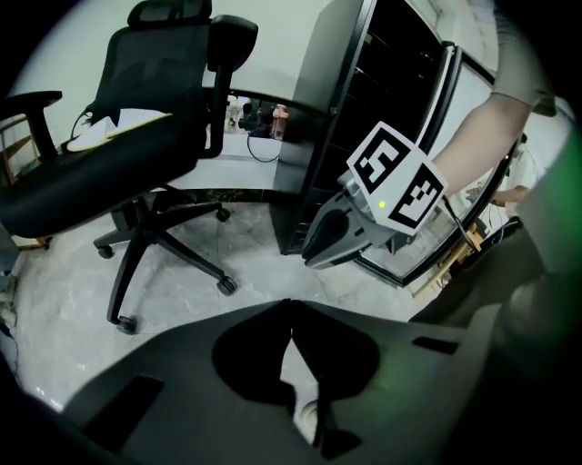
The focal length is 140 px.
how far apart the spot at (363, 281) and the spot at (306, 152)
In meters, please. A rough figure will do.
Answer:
About 0.64m.
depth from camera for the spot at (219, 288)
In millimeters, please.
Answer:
About 404mm.
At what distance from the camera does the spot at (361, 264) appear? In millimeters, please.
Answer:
About 669mm.
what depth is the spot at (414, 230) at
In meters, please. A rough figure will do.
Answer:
About 0.11m.
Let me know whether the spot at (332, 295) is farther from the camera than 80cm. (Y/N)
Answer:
N.
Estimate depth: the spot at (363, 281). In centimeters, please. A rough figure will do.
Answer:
About 63cm.
